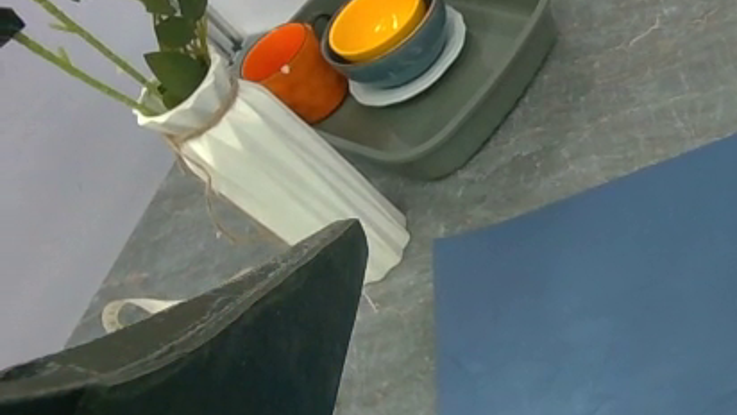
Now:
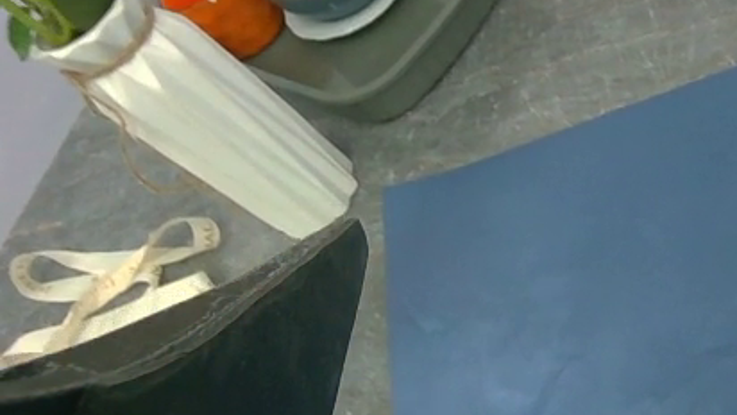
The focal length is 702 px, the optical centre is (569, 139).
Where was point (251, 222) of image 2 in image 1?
hidden
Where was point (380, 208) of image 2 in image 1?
[430, 259]
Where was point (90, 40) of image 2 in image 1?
[186, 106]
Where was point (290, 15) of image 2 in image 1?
[354, 83]
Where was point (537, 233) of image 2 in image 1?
[574, 281]
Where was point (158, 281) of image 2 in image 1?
hidden
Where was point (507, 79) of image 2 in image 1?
[548, 139]
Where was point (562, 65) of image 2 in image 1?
[599, 125]
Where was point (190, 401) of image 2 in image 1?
on the gripper
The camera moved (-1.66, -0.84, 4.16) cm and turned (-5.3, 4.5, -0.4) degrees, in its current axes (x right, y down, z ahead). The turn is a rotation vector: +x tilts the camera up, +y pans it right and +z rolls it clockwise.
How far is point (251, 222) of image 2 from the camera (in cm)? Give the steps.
In image 1: hidden, so can't triangulate
Depth ≈ 60.6 cm
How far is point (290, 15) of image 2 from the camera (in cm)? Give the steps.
In image 1: (354, 83)
Lens distortion: small
With the camera's turn undone = (354, 83) rotated by (5.3, -4.5, 0.4) degrees = (290, 13)
Disparity in y = 13 - 15 = -2 px, too small to triangulate
Depth ≈ 70.4 cm
